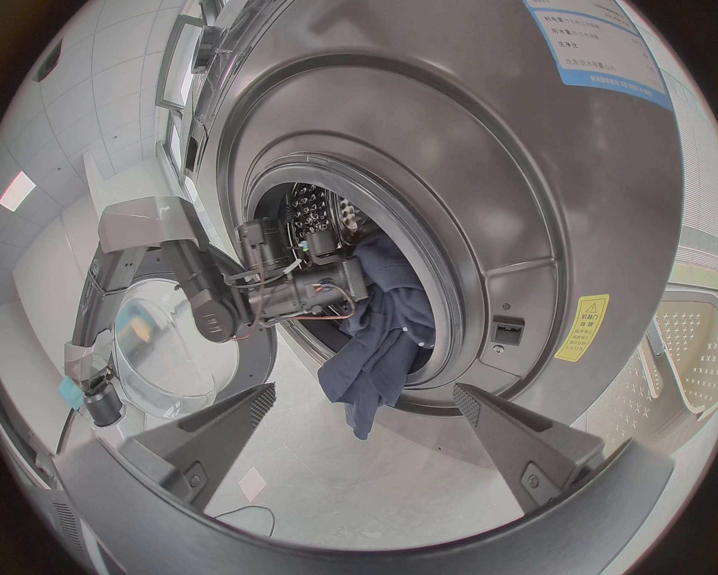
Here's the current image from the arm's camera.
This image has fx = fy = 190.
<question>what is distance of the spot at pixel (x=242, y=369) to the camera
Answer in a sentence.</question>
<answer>In this image, the depth of the spot at pixel (x=242, y=369) is roughly 14.4 in.</answer>
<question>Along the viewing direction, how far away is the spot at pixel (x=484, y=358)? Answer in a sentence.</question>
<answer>The estimated depth of the spot at pixel (x=484, y=358) from the camera is 5.6 in.</answer>
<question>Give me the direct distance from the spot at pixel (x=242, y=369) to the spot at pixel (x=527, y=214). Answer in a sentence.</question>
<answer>The straight-line distance between the spot at pixel (x=242, y=369) and the spot at pixel (x=527, y=214) is 19.5 in.</answer>
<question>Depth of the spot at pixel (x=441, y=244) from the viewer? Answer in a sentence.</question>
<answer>The distance between the lens and the spot at pixel (x=441, y=244) is 4.5 in.</answer>
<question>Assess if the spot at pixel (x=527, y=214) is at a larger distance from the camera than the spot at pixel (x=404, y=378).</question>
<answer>Nope.</answer>
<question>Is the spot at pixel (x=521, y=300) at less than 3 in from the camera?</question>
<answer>Nope.</answer>
